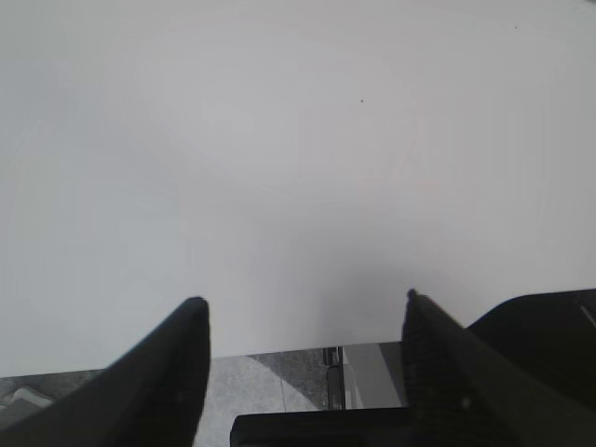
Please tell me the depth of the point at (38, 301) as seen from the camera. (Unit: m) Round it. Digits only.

0.32

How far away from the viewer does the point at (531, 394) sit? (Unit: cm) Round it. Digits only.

7

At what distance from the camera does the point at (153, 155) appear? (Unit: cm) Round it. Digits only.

31

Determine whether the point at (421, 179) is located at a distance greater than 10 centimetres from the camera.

yes

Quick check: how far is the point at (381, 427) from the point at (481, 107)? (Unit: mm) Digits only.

231

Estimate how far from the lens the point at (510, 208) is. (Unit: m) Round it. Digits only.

0.31

